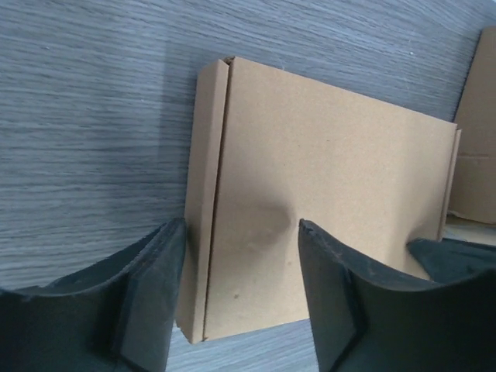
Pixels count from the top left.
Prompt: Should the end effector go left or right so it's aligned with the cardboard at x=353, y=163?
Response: right

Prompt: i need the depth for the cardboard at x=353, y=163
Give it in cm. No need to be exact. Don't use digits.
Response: seventeen centimetres

